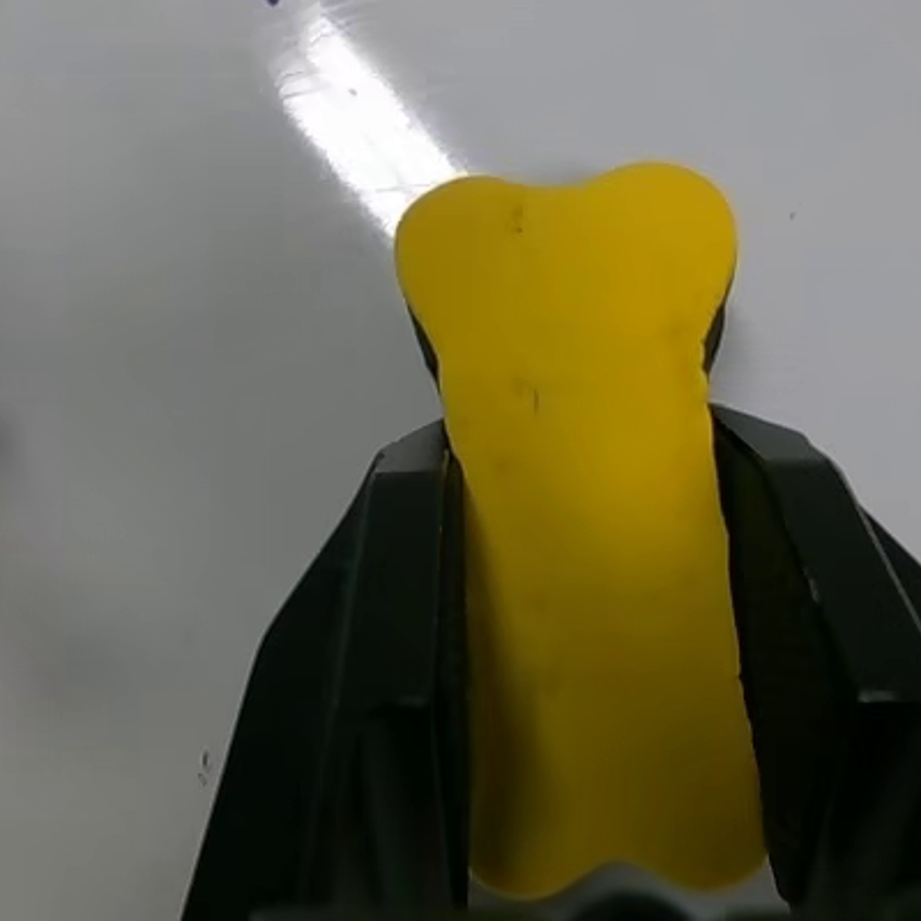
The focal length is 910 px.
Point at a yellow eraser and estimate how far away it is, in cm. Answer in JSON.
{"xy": [585, 510], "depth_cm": 8.3}
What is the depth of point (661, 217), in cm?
9.5
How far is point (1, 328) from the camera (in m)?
0.122
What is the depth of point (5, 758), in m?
0.109
